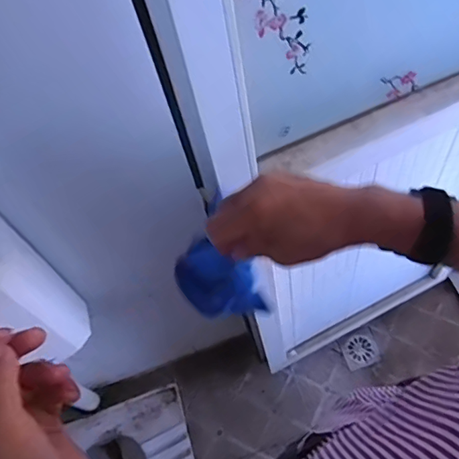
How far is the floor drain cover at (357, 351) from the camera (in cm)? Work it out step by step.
Edge pixels: (351, 334), (368, 367)
Physical span ≈ 10.6 cm
Span in pixels = √((368 − 351)² + (367 − 334)²) = 37 px
Focal length ≈ 490 px
Depth = focal length × physical span / span in pixels = 490 × 10.6 / 37 = 140.4 cm
